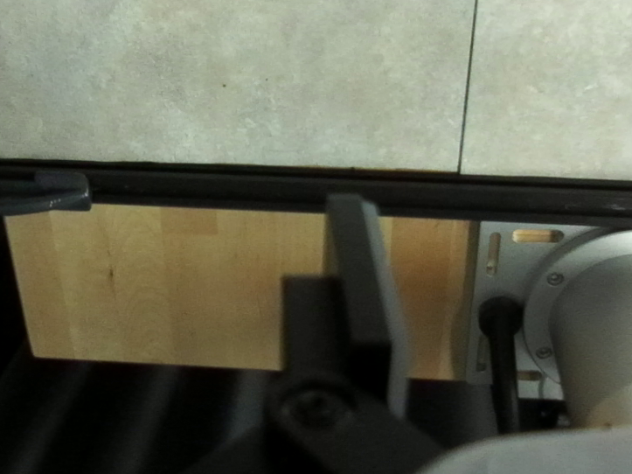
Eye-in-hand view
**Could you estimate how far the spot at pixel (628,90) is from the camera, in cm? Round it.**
around 51 centimetres

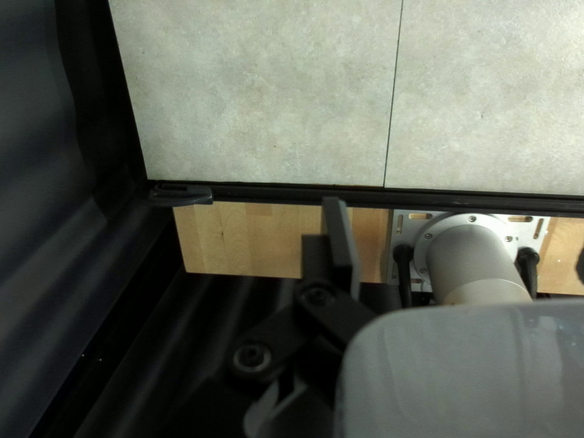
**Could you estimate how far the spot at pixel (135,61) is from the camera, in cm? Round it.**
around 48 centimetres

